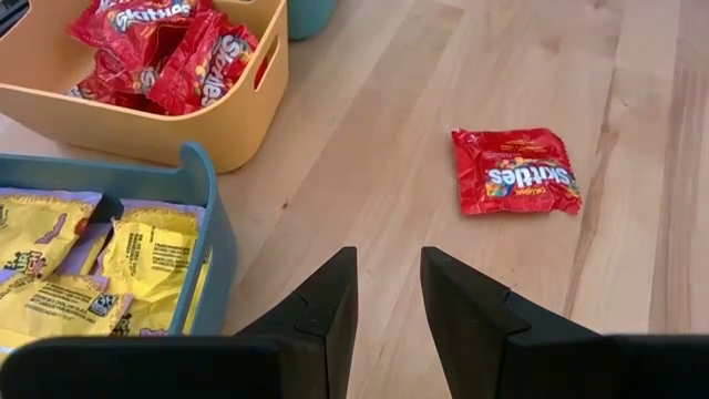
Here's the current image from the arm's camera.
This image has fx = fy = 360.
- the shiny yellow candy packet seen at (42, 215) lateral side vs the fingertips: Left
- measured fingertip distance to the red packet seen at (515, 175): 0.164 m
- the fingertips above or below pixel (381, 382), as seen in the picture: Above
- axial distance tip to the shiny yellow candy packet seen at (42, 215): 0.105 m
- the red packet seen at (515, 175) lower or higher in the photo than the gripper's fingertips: Higher
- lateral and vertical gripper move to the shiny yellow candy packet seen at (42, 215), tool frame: Left: 0.204 m, down: 0.026 m
